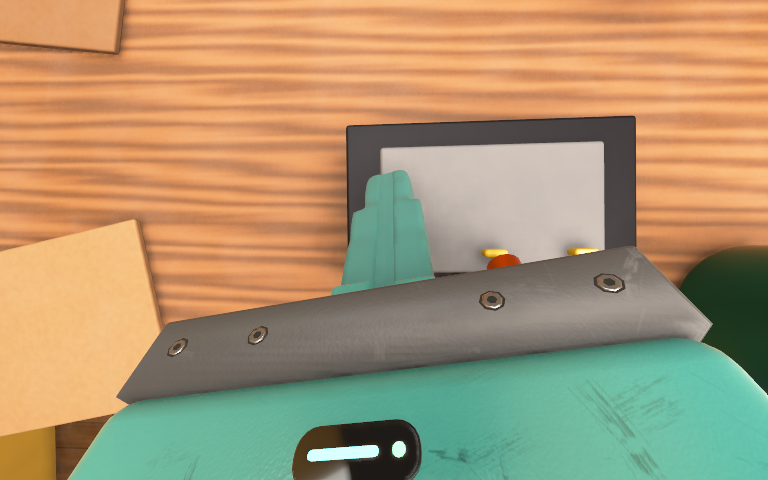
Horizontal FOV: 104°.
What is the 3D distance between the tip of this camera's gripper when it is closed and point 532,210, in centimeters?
7.8

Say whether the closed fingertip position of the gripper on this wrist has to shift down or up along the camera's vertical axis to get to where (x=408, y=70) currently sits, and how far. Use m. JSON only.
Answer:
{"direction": "up", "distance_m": 0.097}

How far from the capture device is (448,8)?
21.6cm

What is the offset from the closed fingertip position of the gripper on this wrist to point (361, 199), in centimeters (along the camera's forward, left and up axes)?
(2.3, 1.7, -0.1)

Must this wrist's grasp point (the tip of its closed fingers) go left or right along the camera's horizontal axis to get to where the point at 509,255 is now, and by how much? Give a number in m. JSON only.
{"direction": "right", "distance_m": 0.054}

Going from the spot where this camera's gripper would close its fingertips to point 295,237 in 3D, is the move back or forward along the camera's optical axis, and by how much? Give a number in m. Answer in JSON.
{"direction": "forward", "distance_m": 0.073}

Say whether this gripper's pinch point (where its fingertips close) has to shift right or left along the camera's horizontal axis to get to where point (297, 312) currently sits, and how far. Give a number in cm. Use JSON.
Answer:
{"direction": "left", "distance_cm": 2.4}

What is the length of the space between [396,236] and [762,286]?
0.673 ft

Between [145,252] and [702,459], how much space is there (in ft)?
0.95

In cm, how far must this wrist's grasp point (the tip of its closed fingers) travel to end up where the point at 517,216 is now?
7.1

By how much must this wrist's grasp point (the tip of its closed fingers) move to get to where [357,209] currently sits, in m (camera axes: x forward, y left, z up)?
(0.023, 0.019, -0.007)

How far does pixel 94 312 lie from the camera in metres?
0.23

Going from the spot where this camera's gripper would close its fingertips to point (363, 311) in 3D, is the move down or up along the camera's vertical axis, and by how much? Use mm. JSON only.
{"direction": "down", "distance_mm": 40}

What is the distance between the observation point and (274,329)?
67 millimetres

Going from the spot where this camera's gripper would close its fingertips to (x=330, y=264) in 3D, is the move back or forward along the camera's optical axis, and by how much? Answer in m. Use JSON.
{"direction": "forward", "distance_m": 0.072}

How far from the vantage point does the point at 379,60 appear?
219 mm

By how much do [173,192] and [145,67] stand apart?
0.319 feet

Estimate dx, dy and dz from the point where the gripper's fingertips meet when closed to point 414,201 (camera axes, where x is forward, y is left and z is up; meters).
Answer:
(-0.034, -0.008, -0.010)

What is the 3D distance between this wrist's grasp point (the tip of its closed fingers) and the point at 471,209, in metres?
0.05

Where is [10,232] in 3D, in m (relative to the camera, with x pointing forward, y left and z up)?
(0.237, 0.293, 0.006)
